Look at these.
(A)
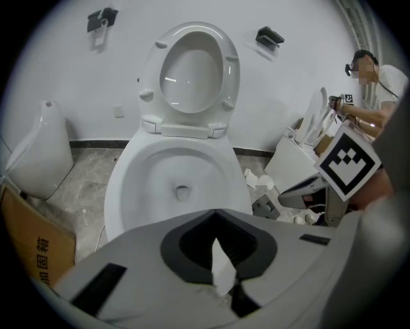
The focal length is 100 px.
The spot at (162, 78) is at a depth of 23.8 cm.
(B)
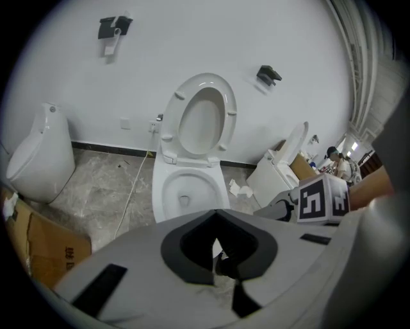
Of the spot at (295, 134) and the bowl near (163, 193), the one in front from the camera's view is the bowl near (163, 193).
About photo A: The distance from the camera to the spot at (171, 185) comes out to 41.9 cm.
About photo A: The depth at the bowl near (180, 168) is 42.6 cm.
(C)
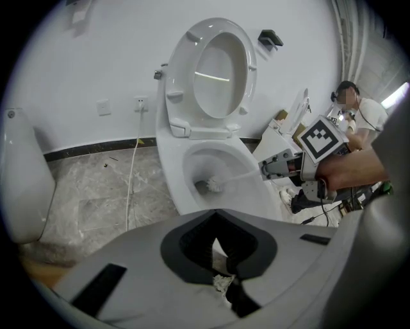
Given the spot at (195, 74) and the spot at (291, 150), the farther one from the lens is the spot at (291, 150).
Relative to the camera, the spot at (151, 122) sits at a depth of 59.0 cm.
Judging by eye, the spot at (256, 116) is 98.8 cm from the camera.
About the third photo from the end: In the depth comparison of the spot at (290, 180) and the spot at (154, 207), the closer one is the spot at (154, 207).
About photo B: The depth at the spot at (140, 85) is 45.3 cm.
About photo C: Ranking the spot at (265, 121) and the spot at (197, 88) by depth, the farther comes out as the spot at (265, 121).
